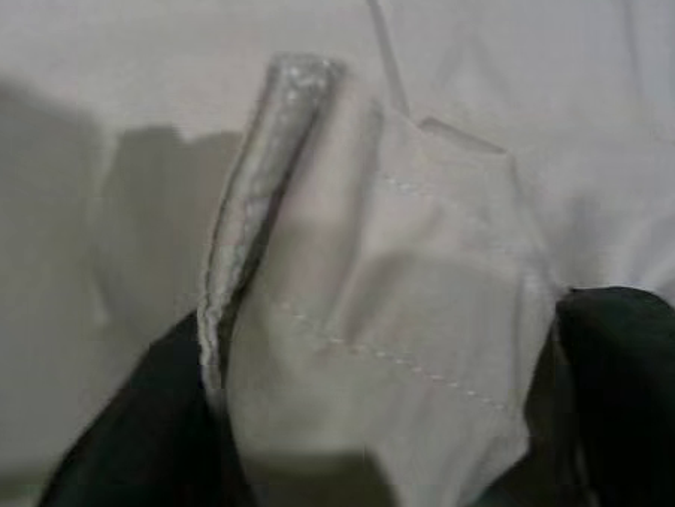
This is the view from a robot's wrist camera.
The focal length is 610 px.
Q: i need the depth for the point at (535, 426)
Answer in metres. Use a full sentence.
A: The camera is separated from the point at (535, 426) by 0.08 metres.
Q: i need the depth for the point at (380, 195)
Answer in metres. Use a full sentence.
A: The camera is separated from the point at (380, 195) by 0.07 metres.
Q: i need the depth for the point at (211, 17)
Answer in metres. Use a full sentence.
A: The camera is separated from the point at (211, 17) by 0.11 metres.
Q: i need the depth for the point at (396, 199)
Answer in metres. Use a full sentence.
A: The camera is separated from the point at (396, 199) by 0.08 metres.
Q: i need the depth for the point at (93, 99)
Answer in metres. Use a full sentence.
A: The camera is separated from the point at (93, 99) by 0.10 metres.
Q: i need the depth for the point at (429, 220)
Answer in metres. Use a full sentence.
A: The camera is separated from the point at (429, 220) by 0.08 metres.
